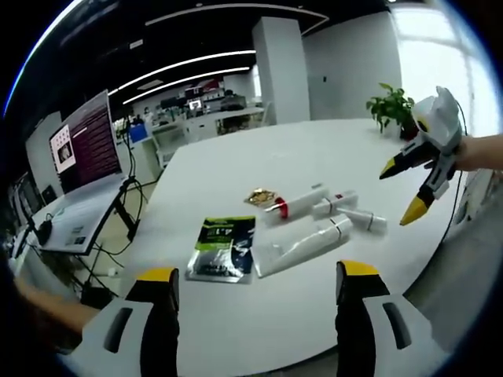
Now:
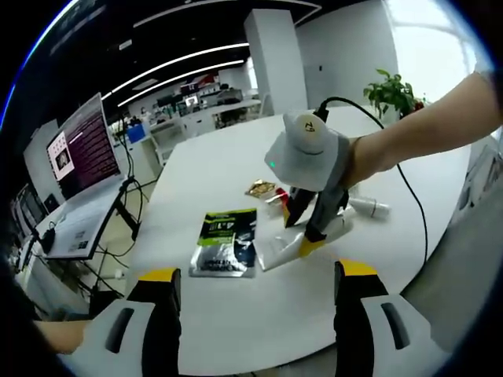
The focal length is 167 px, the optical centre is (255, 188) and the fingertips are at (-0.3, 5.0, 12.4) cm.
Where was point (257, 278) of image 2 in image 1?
[253, 284]
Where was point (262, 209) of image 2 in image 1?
[261, 217]
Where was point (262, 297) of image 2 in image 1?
[260, 302]
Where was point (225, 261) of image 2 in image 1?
[222, 266]
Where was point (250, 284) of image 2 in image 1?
[246, 290]
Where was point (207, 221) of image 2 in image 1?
[205, 226]
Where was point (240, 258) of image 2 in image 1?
[236, 264]
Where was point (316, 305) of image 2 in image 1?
[315, 311]
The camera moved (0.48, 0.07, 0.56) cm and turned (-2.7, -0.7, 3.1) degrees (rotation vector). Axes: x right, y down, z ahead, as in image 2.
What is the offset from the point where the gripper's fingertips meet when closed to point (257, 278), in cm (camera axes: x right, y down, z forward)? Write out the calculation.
Same point in image 1: (253, 284)
Lens distortion: too large to triangulate
Depth ≈ 23.2 cm
Right of the camera ≈ 0.3 cm
Down from the camera ≈ 13.9 cm
From the fingertips = (right, down, depth) − fingertips = (0.3, 13.9, 23.2) − (-0.3, 5.0, 12.4) = (0.6, 8.9, 10.8) cm
Would closing now pinch that exact spot? no
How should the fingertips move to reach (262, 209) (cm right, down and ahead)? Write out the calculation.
Same point in image 1: (261, 217)
Lens distortion: small
Corrected for the turn = (261, 217) rotated by (2.7, 0.7, -3.1) degrees = (264, 209)
Shift in x = 264 − 262 = 2 px, too small to triangulate
Depth ≈ 36.0 cm
Right of the camera = (x − centre x) × depth / focal length = (262 − 255) × 36.0 / 167 = 1.5 cm
Down from the camera = (y − centre y) × depth / focal length = (209 − 188) × 36.0 / 167 = 4.5 cm
From the fingertips = (right, down, depth) − fingertips = (1.5, 4.5, 36.0) − (-0.3, 5.0, 12.4) = (1.8, -0.5, 23.6) cm
Would closing now pinch that exact spot? no
